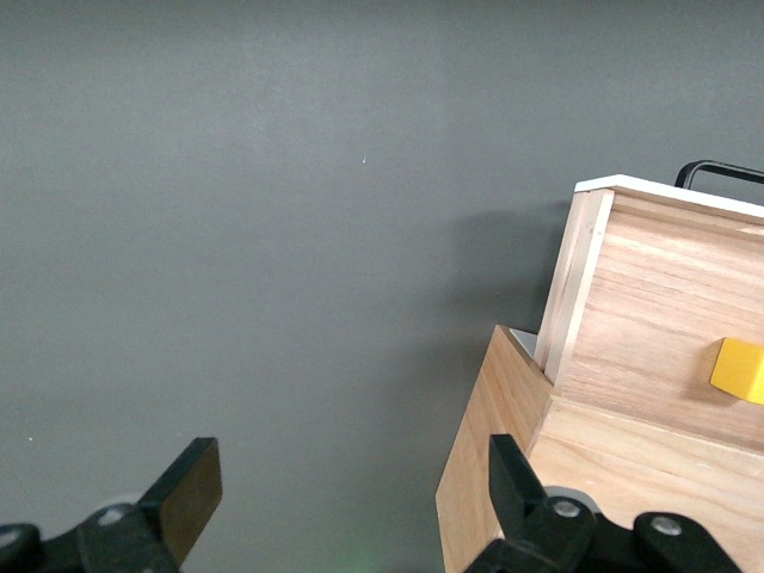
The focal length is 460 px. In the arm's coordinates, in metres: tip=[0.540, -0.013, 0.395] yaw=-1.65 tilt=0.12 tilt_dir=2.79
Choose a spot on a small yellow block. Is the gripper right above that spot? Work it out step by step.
Small yellow block: pixel (738, 370)
Spot straight below the gripper: (387, 275)
Error right in the picture ~ 0.323 m
Error up in the picture ~ -0.067 m
Picture right, in the arm's axes = (cos(yaw), sin(yaw)) = (cos(-1.65), sin(-1.65)) = (-0.079, -0.997)
Picture up, in the arm's axes = (-sin(yaw), cos(yaw)) = (0.997, -0.079)
Move = error right * picture right + error up * picture up = 0.323 * (-0.079, -0.997) + (-0.067) * (0.997, -0.079) = (-0.092, -0.317) m
Target = tip + move = (0.540, -0.013) + (-0.092, -0.317) = (0.448, -0.330) m
Length of the move = sqrt((-0.092)**2 + (-0.317)**2) = 0.330 m
Lined up (within 0.02 m)? 0.330 >= 0.02, so no
